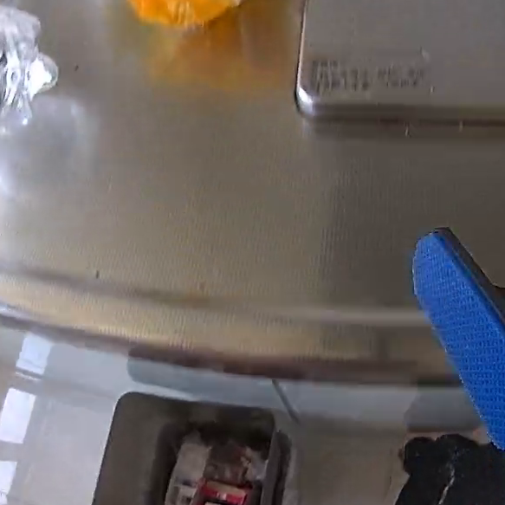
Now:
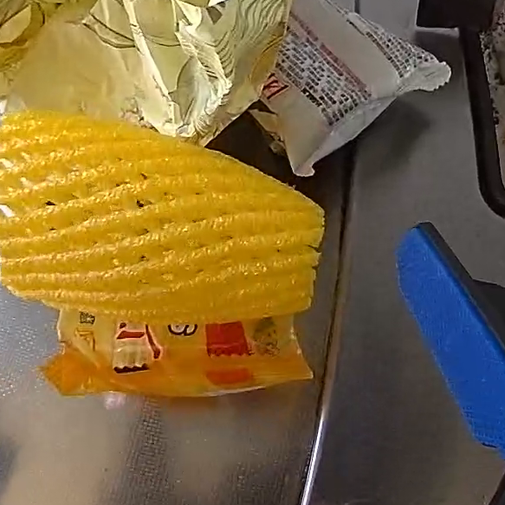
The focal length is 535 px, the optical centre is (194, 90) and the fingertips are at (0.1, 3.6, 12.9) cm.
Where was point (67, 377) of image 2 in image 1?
[146, 8]
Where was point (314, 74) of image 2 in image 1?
out of view
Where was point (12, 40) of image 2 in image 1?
out of view
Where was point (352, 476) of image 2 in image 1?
[330, 40]
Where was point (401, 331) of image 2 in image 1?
out of view
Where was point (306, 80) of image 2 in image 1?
out of view
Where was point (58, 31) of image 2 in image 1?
out of view
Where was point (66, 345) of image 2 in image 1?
out of view
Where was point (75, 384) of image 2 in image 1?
[152, 13]
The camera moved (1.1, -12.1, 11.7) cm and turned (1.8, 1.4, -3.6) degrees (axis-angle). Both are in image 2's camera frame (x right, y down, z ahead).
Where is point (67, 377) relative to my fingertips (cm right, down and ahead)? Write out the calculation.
Same point in image 1: (146, 8)
Lens distortion: too large to triangulate
Depth ≈ 14.0 cm
Right of the camera ≈ -3.8 cm
Down from the camera ≈ 8.6 cm
Offset = (right, down, depth) − fingertips = (-3.8, 8.6, 14.0) − (0.1, 3.6, 12.9) = (-3.9, 5.0, 1.1) cm
Is that point where the fingertips would close? no
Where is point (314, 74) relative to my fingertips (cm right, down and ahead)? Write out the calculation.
Same point in image 1: out of view, so can't triangulate
Depth ≈ 18.7 cm
Right of the camera = (x − centre x) × depth / focal length = (314 − 194) × 18.7 / 535 = 4.2 cm
Down from the camera = (y − centre y) × depth / focal length = (74 − 90) × 18.7 / 535 = -0.6 cm
Offset = (right, down, depth) − fingertips = (4.2, -0.6, 18.7) − (0.1, 3.6, 12.9) = (4.1, -4.2, 5.8) cm
Is that point where the fingertips would close? no
